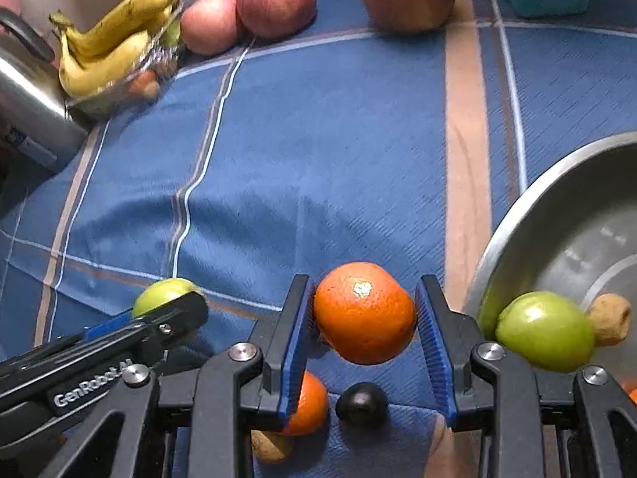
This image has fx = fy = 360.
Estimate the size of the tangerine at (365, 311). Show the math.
Actual size ≈ 3.0 cm
Endpoints: (330, 345), (397, 282)
Size in pixels = √((397 - 330)² + (345 - 282)²) = 92 px
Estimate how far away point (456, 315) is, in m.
0.10
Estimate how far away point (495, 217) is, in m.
0.19
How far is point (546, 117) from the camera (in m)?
0.20
